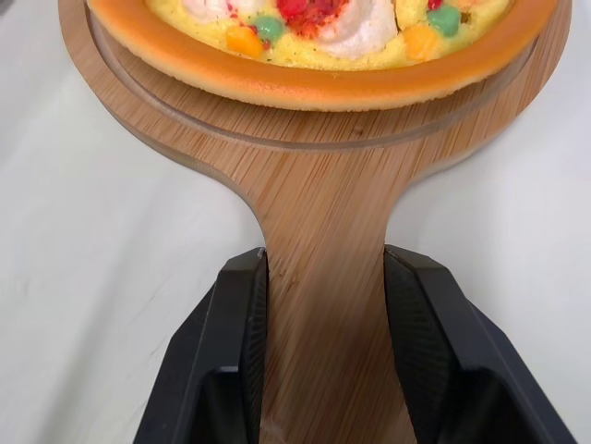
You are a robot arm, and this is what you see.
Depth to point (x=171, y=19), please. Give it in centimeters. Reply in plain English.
From where the picture was taken, point (x=171, y=19) is about 10.9cm away.
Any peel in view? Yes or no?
yes
